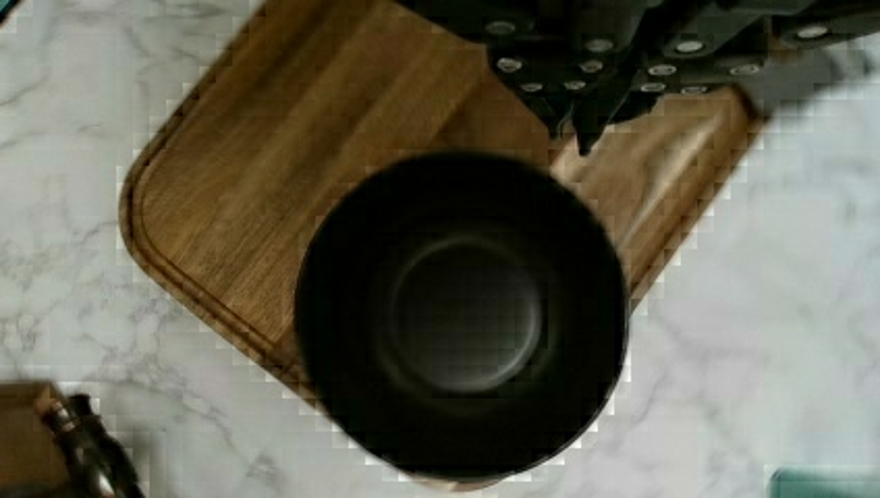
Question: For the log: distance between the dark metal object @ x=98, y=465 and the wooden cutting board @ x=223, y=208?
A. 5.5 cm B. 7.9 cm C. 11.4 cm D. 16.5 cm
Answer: D

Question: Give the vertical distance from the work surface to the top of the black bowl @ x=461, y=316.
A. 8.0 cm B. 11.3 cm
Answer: A

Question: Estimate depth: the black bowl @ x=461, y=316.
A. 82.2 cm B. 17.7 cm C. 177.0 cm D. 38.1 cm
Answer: D

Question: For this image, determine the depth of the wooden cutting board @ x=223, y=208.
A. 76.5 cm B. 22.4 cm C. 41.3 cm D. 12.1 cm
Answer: C

